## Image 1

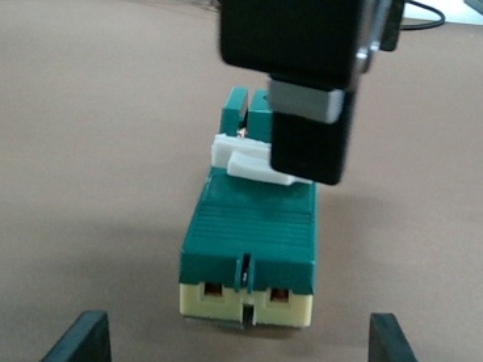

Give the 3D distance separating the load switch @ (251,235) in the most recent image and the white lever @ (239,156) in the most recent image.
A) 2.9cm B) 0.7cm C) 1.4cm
A) 2.9cm

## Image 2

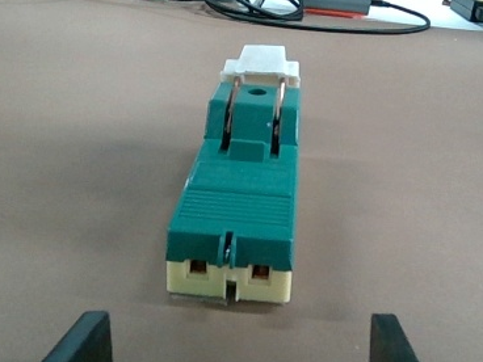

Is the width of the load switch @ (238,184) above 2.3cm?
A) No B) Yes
B) Yes

